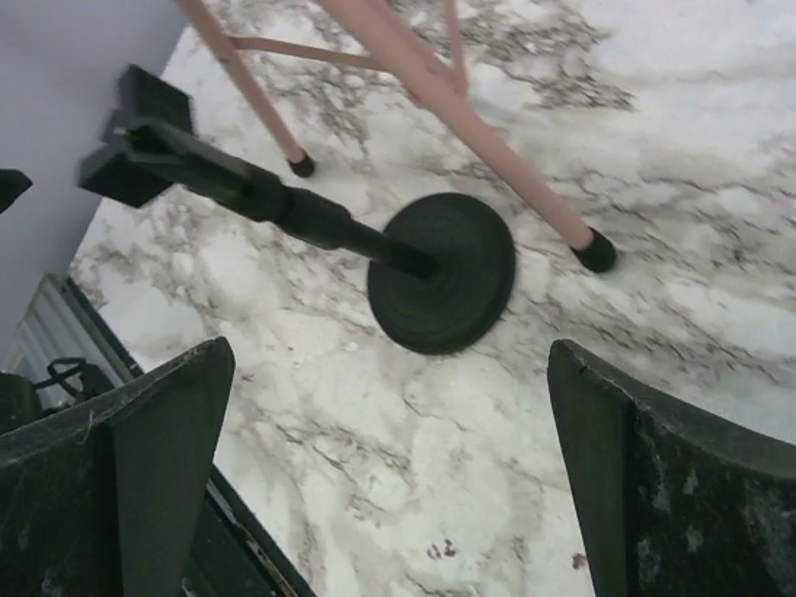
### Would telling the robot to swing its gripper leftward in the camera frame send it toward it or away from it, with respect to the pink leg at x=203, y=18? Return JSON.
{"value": "toward it"}

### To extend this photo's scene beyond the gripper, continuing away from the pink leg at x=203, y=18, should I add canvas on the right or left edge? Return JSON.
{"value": "right"}

